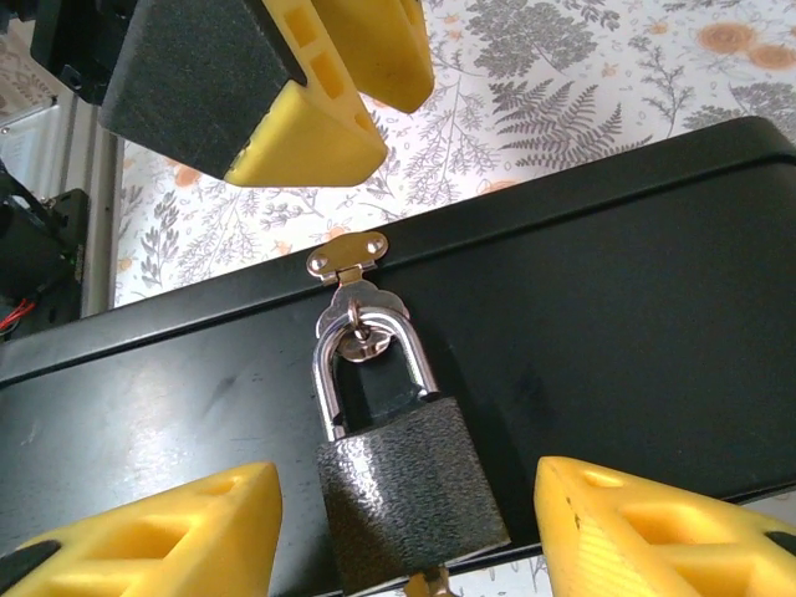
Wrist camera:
how much distance between gripper fingers and the box seen at [648, 273]
In centimetres, please. Round it.
7

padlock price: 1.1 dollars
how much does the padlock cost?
1.1 dollars

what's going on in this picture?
a robot gripper is positioned around a padlock that hangs from the latch of a black box on a surface with a floral and fern pattern.

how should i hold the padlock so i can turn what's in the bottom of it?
grip the body firmly by its sides

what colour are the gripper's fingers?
they're mostly yellow.

